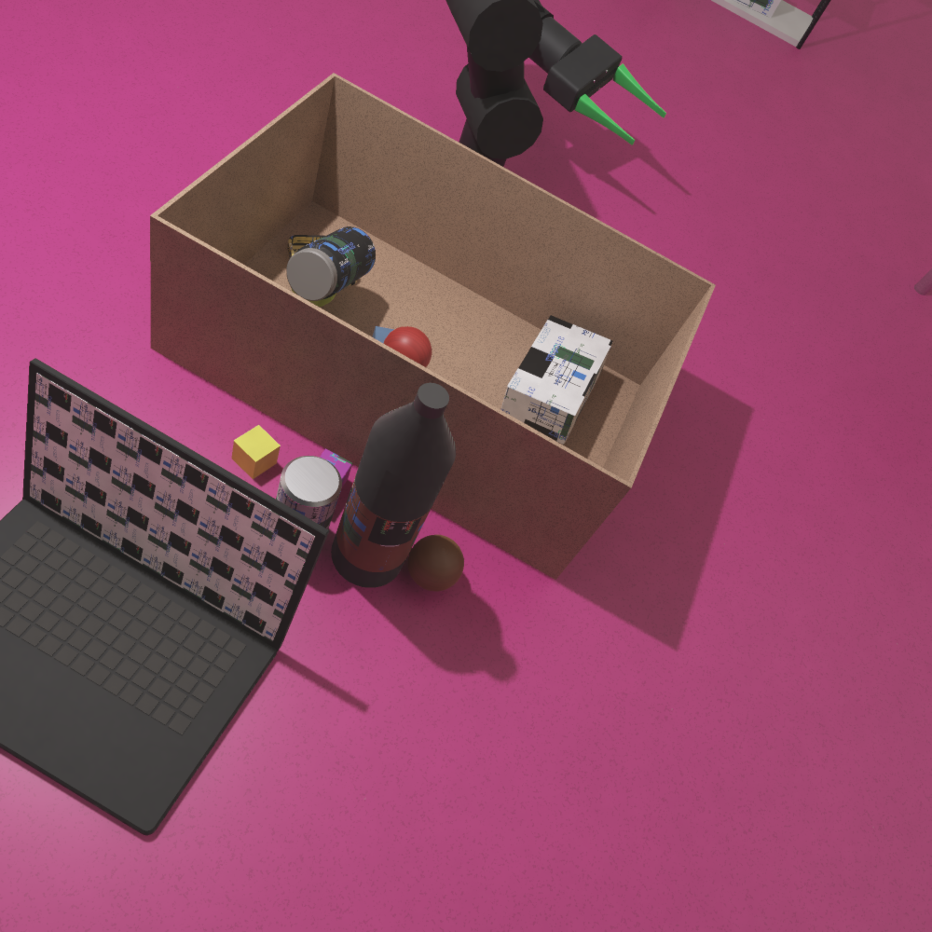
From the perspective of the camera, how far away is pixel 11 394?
1.02 meters

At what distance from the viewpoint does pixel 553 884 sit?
0.88 meters

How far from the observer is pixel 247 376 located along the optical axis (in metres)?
1.07

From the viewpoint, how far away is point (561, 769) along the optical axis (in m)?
0.95

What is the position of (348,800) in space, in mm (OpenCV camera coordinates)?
(-119, 338, 871)

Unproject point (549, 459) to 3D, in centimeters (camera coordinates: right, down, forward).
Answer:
(9.1, -0.8, 94.1)

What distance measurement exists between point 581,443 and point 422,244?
0.40 metres

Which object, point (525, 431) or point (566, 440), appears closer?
point (525, 431)

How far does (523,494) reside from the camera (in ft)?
3.29

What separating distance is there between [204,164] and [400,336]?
0.49 m

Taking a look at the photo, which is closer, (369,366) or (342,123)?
(369,366)

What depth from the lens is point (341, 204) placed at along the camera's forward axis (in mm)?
1333

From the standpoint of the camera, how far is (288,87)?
1.50 m

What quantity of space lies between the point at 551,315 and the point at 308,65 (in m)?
0.71

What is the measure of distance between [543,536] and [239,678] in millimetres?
385

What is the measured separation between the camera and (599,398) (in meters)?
1.29

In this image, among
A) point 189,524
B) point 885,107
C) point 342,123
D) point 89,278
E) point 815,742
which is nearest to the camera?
point 189,524
